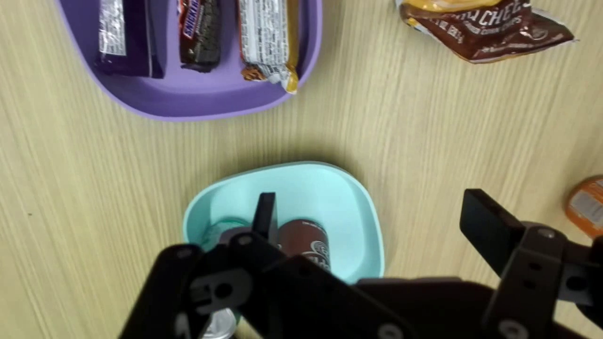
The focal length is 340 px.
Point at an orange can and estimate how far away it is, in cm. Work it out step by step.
Location: (585, 200)
Edges: (584, 181), (584, 231)
Size in pixels = 231 - 181 = 50 px
Actual size ~ 4.8 cm
Distance from the camera = focal length * actual size / size in pixels = 340 * 4.8 / 50 = 32.6 cm
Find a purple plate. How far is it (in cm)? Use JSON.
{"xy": [189, 97], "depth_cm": 29.5}
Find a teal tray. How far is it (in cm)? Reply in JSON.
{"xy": [321, 194], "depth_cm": 33.9}
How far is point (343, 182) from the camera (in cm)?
33.3
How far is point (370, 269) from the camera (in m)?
0.36
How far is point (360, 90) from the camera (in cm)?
29.7
